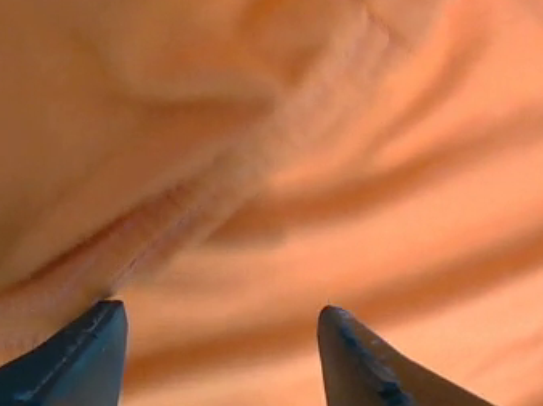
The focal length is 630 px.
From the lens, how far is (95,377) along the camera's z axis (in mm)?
119

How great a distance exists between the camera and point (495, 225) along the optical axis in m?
0.211

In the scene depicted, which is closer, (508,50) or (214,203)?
(214,203)

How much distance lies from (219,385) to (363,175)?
77mm

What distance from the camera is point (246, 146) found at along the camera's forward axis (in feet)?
0.505

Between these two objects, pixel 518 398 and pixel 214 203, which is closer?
pixel 214 203

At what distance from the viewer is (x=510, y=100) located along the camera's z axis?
7.45 inches

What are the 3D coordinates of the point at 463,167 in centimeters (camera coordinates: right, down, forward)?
(5.7, -1.0, 19.3)

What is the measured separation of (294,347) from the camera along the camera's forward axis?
0.196m

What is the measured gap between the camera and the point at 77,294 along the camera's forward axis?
0.151 meters

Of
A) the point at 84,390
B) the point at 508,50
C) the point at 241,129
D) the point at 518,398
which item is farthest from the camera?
the point at 518,398

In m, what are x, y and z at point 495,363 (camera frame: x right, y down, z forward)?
(0.088, 0.064, 0.249)

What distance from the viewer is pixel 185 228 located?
0.515 feet

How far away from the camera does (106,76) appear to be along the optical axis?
0.433 ft

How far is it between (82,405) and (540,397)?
0.231 meters

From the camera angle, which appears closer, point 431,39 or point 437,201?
point 431,39

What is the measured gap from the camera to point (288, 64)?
0.149 m

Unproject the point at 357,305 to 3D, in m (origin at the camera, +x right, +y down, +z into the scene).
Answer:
(0.027, 0.033, 0.200)

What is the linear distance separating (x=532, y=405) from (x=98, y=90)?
0.238 meters

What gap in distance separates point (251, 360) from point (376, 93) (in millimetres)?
87

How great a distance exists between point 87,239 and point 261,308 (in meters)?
0.058

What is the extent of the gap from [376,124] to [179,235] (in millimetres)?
60

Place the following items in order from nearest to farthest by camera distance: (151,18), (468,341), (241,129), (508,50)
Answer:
1. (151,18)
2. (241,129)
3. (508,50)
4. (468,341)
